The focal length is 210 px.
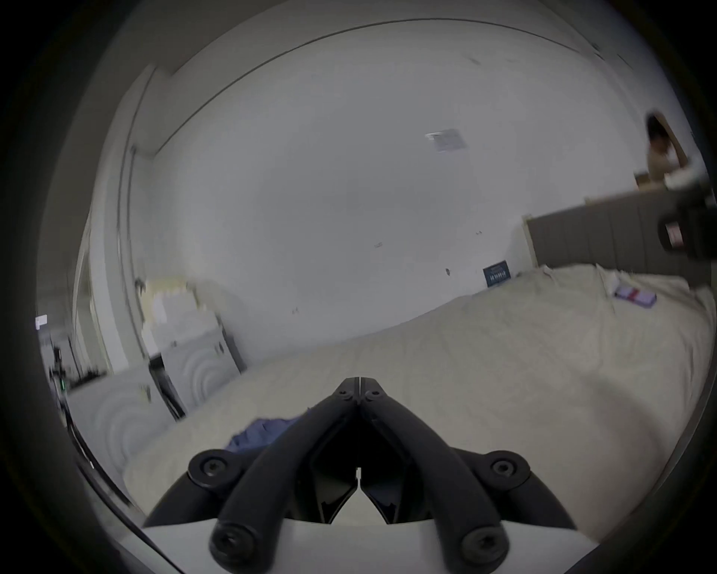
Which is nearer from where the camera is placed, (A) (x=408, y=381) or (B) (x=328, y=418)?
(B) (x=328, y=418)

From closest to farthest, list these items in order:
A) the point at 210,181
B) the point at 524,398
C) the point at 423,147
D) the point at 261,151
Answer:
the point at 524,398 → the point at 423,147 → the point at 261,151 → the point at 210,181

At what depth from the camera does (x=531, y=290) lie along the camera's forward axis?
0.728m

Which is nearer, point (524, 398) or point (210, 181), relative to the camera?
point (524, 398)

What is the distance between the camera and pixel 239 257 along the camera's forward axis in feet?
4.671

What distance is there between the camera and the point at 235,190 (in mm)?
1368

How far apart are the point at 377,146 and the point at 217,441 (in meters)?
1.657

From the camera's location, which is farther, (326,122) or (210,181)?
(210,181)

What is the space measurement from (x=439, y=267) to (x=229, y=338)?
149.8 cm

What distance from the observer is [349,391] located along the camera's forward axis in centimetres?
9.5

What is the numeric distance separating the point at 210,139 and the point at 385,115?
1.670m

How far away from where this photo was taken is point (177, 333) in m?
0.946

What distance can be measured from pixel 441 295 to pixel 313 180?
42.29 inches

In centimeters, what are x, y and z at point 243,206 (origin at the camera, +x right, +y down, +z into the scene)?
(-87.2, -61.1, 136.6)

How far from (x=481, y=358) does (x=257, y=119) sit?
2131 millimetres

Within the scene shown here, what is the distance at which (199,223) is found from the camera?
1.487 m

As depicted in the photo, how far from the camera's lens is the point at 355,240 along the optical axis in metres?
1.243

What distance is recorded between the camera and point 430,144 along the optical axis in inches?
42.11

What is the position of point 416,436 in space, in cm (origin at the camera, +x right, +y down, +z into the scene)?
(2.0, 5.2, 6.0)

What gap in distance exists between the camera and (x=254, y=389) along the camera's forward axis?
34.63 inches

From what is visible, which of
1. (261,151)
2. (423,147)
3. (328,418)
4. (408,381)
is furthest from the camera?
(261,151)

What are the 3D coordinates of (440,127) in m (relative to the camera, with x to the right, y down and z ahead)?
(0.523, -1.028, 1.035)

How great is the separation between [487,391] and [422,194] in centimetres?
108.6
